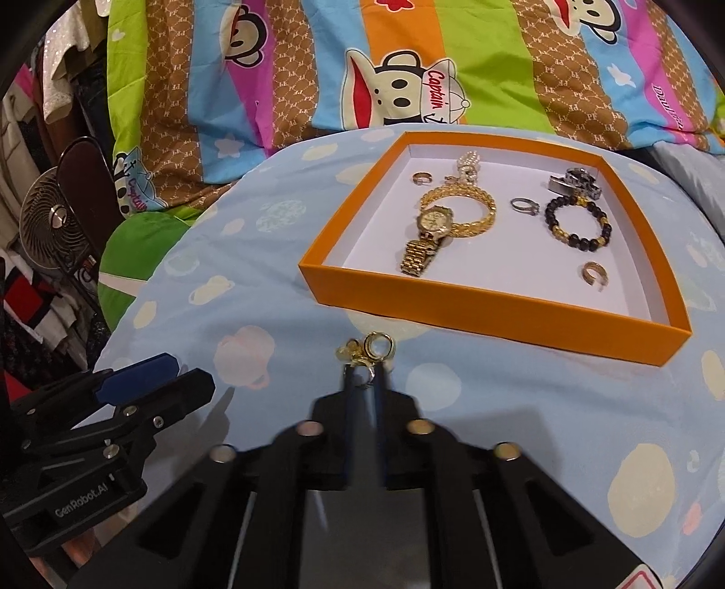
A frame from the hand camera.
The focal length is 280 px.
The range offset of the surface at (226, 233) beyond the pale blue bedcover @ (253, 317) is 8 cm.
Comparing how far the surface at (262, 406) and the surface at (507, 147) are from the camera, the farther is the surface at (507, 147).
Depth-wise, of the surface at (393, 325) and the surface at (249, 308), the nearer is the surface at (393, 325).
